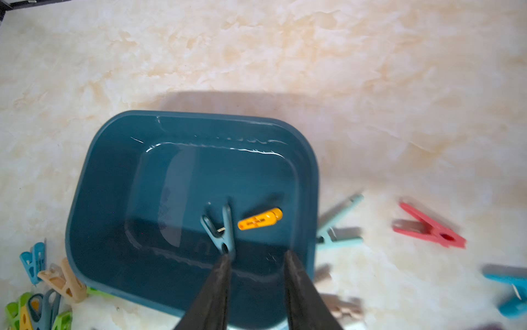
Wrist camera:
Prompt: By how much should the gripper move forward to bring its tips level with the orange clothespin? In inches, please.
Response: ~3.5 inches

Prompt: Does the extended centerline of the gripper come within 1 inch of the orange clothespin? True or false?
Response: false

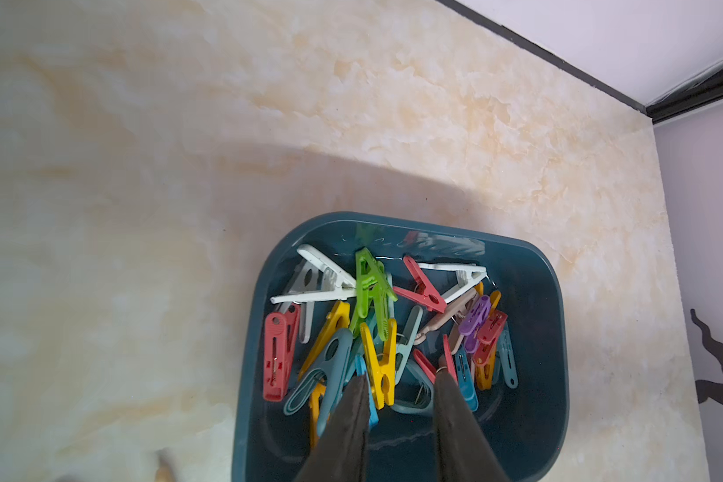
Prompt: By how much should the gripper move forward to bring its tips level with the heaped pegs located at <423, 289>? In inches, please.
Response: ~5.6 inches

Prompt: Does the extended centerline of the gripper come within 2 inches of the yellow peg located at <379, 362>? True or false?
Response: false

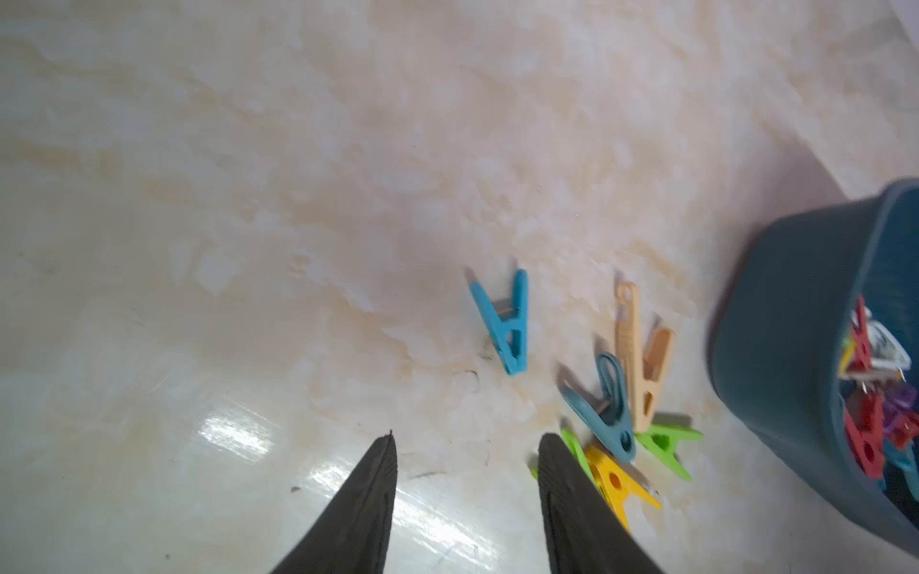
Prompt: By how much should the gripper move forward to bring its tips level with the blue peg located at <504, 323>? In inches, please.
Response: ~2.6 inches

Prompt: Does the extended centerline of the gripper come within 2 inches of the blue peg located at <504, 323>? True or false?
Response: true

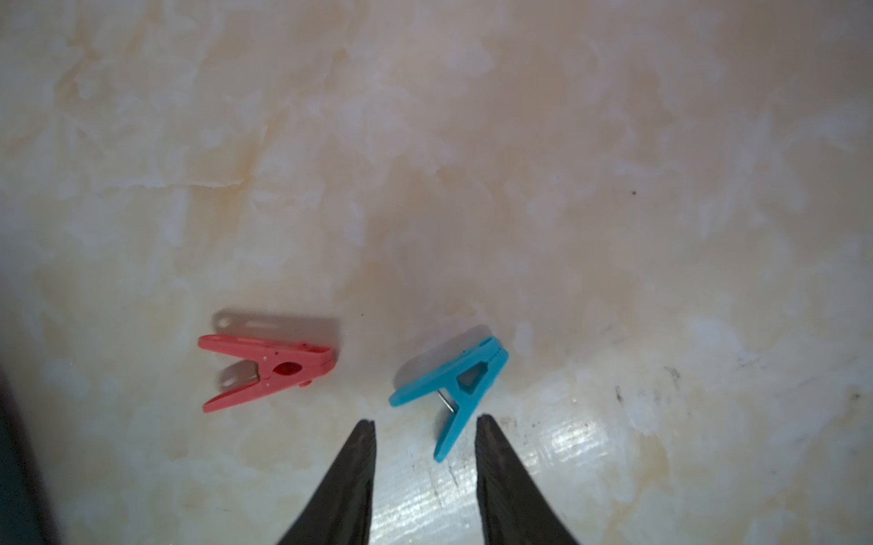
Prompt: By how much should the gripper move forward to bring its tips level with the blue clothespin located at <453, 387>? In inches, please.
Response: ~1.1 inches

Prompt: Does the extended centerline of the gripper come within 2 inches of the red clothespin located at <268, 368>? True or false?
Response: false

